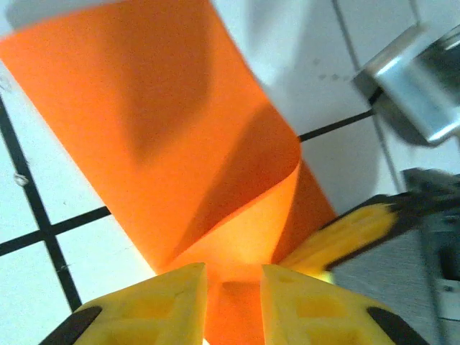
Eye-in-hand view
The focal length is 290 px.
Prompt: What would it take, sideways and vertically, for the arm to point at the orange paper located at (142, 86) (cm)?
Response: Left by 3.9cm / up by 5.2cm.

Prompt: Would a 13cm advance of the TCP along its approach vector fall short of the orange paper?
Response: Nope.

